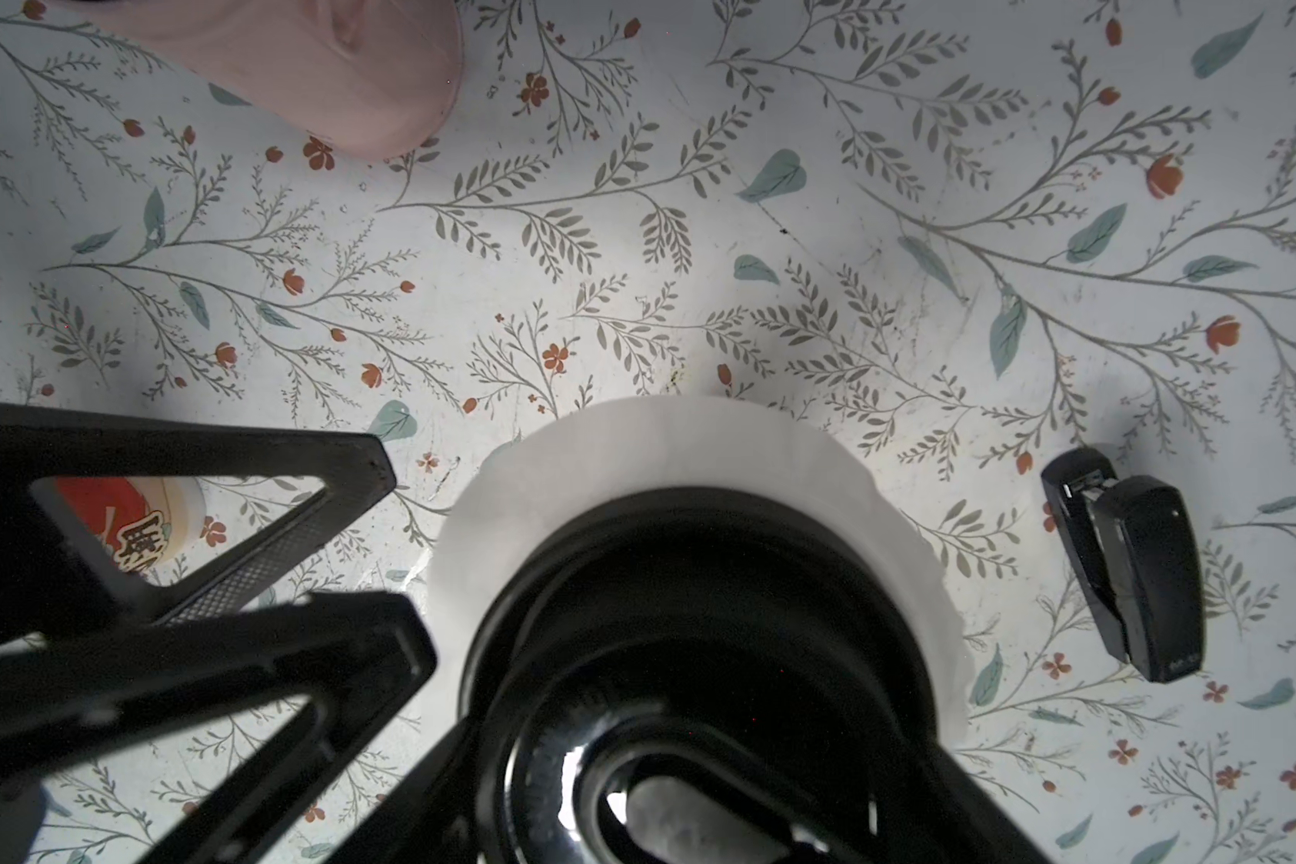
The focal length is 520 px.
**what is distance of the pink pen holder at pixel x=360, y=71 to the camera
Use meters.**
0.190

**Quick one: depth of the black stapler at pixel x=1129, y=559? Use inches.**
8.8

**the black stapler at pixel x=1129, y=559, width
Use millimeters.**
55

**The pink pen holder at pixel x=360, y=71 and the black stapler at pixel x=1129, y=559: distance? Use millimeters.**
358

